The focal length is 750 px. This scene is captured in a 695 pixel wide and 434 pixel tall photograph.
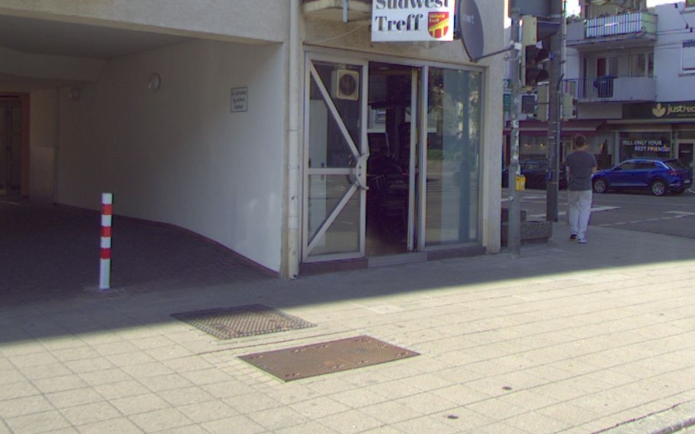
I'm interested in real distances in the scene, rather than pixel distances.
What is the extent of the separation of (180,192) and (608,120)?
3189cm

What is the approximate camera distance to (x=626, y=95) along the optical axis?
35210 mm

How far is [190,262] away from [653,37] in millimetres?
32443

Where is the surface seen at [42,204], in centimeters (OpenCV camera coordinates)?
(-589, -24, 1426)

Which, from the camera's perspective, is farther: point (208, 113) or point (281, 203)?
point (208, 113)

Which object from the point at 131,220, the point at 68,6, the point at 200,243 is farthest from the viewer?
the point at 131,220

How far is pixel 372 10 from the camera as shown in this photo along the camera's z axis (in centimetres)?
850

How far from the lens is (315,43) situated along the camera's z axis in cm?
882

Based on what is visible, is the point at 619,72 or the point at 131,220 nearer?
the point at 131,220

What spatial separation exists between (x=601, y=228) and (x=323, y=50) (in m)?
8.74

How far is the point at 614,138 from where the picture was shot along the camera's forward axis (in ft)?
126

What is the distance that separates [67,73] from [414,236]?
6.41 m

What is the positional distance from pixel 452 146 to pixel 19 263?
5805 millimetres

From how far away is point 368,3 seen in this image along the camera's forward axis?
8440 millimetres

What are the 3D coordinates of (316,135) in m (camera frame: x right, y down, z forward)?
(-0.45, -1.10, 10.52)

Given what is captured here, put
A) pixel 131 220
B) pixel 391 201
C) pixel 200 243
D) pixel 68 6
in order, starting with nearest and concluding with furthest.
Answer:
pixel 68 6 → pixel 200 243 → pixel 131 220 → pixel 391 201

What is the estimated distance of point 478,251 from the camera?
35.7ft

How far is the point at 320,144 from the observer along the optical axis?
10.6 meters

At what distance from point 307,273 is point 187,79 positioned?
3349 millimetres

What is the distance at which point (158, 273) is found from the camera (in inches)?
324

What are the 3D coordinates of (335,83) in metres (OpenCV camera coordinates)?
(-0.15, -1.58, 9.13)

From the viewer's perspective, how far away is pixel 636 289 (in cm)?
862

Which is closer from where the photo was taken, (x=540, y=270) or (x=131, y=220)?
(x=540, y=270)
